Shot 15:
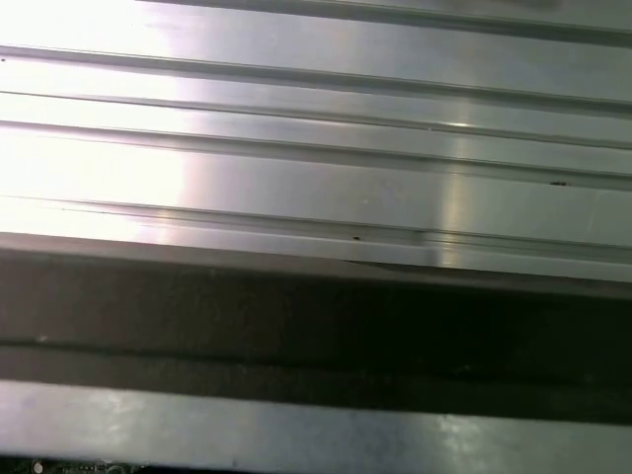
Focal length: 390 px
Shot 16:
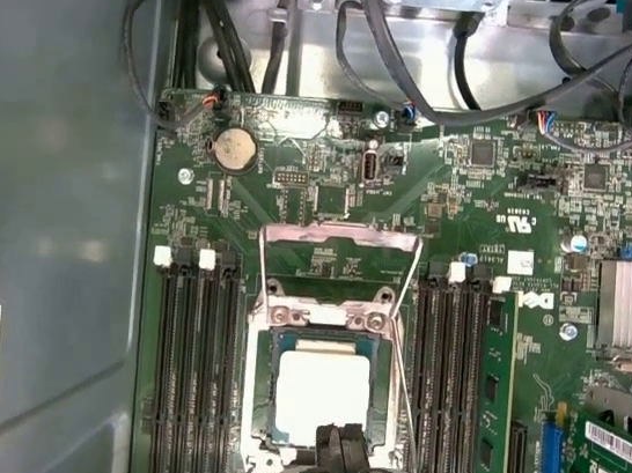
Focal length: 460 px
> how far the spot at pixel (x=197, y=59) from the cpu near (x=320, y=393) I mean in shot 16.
around 7.2 inches
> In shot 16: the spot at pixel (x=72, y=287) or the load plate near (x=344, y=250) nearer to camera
the spot at pixel (x=72, y=287)
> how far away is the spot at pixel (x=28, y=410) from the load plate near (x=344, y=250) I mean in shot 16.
around 5.7 inches
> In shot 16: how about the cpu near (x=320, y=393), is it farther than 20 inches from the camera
no
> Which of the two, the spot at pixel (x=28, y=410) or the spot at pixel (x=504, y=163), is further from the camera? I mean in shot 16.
the spot at pixel (x=504, y=163)
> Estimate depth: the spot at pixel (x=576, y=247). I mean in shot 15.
around 8.5 inches
